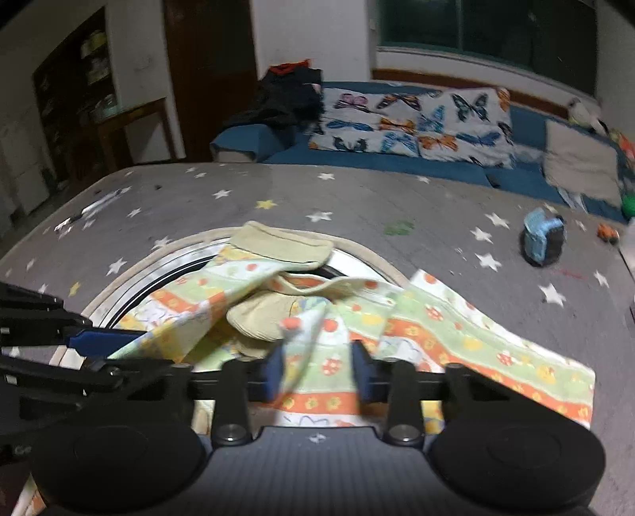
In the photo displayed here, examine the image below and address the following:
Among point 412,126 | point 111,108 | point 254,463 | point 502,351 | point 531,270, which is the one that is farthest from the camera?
point 111,108

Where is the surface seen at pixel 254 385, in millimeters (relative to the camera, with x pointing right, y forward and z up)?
(-20, 87, -35)

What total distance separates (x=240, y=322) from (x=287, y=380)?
49mm

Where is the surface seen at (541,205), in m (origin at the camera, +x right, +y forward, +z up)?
(0.327, 0.330, 0.102)

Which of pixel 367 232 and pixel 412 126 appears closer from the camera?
pixel 367 232

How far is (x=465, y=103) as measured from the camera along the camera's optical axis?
1.29m

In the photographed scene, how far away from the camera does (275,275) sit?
7.84 inches

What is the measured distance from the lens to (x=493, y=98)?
1.21 metres

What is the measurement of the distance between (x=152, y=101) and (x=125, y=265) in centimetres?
268.2

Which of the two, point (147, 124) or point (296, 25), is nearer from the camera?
point (296, 25)

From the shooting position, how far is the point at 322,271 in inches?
9.72

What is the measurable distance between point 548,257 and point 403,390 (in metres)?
0.26

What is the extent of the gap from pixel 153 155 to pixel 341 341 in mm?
3056

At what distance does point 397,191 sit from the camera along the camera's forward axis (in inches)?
14.02

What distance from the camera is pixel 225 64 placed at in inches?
70.43

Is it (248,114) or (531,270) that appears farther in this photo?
(248,114)

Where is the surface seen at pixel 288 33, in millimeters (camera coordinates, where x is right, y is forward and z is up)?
(-192, 1473, 1605)

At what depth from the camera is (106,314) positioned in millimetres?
220

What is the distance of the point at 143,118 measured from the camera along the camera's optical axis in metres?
2.17

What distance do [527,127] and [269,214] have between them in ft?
5.87

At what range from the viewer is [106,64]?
1.90 metres

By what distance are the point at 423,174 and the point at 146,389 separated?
1.36 metres

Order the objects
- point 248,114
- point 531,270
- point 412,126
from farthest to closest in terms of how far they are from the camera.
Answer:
1. point 412,126
2. point 248,114
3. point 531,270
